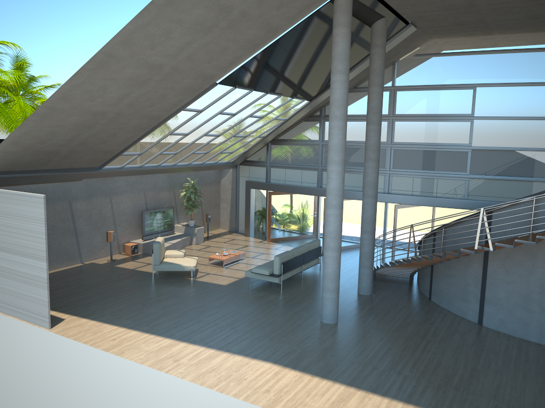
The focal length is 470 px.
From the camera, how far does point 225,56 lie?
32.9 feet

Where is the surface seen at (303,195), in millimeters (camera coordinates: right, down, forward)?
(1242, -329, 18831)

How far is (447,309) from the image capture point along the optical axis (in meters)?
11.3

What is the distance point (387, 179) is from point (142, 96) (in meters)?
8.71

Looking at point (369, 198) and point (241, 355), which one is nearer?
point (241, 355)

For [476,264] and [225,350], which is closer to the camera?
[225,350]

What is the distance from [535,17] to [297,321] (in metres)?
9.45

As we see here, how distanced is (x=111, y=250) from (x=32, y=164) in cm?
435

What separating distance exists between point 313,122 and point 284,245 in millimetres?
4694

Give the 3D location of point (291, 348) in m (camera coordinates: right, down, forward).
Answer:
(0.37, 2.77, 9.01)

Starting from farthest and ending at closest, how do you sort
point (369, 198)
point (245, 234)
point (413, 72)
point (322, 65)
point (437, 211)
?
point (437, 211)
point (245, 234)
point (413, 72)
point (322, 65)
point (369, 198)

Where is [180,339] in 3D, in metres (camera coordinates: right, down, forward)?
(-1.81, 2.68, 9.29)

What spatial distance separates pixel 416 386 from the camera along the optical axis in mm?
7729

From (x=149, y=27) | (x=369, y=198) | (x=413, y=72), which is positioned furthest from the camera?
(x=413, y=72)

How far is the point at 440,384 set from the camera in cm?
782

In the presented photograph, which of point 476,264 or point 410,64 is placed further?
point 410,64

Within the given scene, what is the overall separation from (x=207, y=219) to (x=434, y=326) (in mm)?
10496

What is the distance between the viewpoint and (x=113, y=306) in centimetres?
1102

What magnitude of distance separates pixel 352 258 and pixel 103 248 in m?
8.24

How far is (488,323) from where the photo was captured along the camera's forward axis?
1027 cm

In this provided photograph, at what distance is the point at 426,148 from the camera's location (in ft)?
49.2

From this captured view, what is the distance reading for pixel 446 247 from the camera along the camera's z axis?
11.3 metres

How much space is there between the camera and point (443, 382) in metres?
7.89
